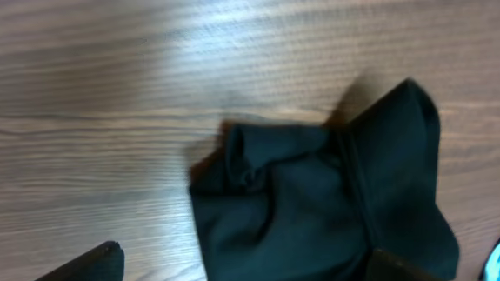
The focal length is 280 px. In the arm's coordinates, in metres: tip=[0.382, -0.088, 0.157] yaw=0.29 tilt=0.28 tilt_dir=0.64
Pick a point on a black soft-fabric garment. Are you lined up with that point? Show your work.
Black soft-fabric garment: at (313, 194)
Going straight down, the gripper lands at: (196, 130)
Error right in the picture ≈ 0.093 m
Error up in the picture ≈ -0.051 m
Picture right, in the arm's axes = (cos(yaw), sin(yaw)) = (cos(0.29), sin(0.29)) = (0.958, 0.286)
Picture up, in the arm's axes = (-sin(yaw), cos(yaw)) = (-0.286, 0.958)
Move = error right · picture right + error up · picture up = 0.093 · (0.958, 0.286) + (-0.051) · (-0.286, 0.958) = (0.104, -0.022) m
Target = tip + move = (0.382, -0.088) + (0.104, -0.022) = (0.486, -0.110) m
Distance to move = √(0.104² + (-0.022)²) = 0.106 m
Lined up (within 0.02 m)? 0.106 ≥ 0.02, so no
